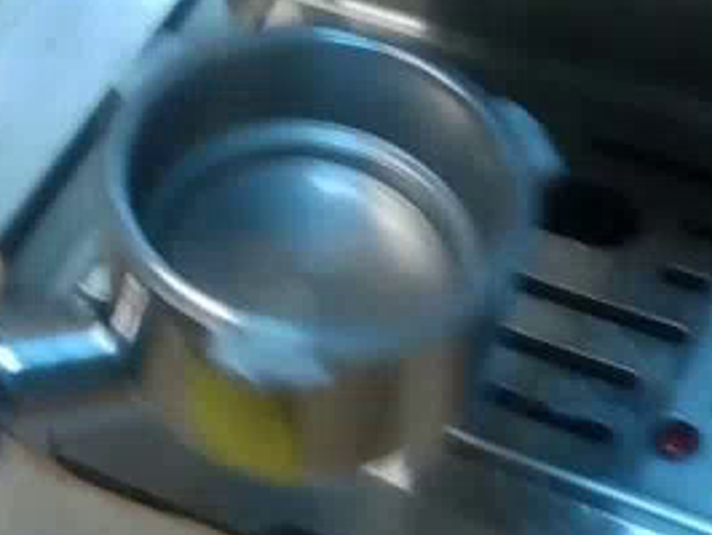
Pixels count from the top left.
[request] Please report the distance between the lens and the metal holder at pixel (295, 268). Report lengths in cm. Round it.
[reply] I'd estimate 24 cm.
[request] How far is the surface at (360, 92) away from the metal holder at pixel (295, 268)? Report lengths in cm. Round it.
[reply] Just about 3 cm.
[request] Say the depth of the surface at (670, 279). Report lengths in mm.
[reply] Maybe 384 mm.
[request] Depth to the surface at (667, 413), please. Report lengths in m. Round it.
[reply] Its depth is about 0.36 m.
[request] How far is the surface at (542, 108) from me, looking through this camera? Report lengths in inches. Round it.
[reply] Roughly 16 in.
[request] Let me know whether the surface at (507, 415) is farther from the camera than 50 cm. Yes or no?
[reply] no
